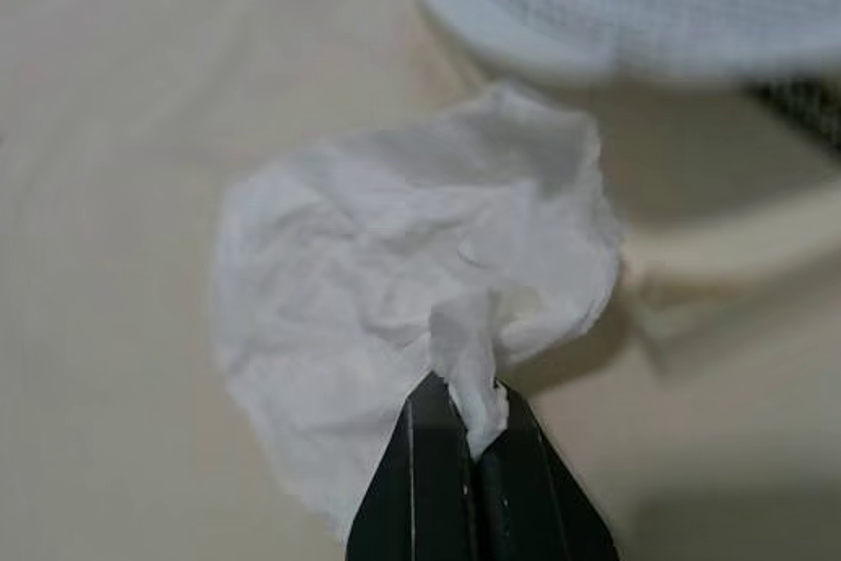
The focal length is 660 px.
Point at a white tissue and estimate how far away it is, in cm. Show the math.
Pixel: (446, 246)
Edge pixels: (233, 392), (601, 179)
Span in the image = √((601 - 233)² + (392 - 179)²) = 425 px
Real span ≈ 7.7 cm
Depth = focal length × real span / span in the image = 660 × 7.7 / 425 = 12.0 cm
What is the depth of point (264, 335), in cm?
12.5
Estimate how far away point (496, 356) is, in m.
0.104
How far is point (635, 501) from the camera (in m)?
0.098
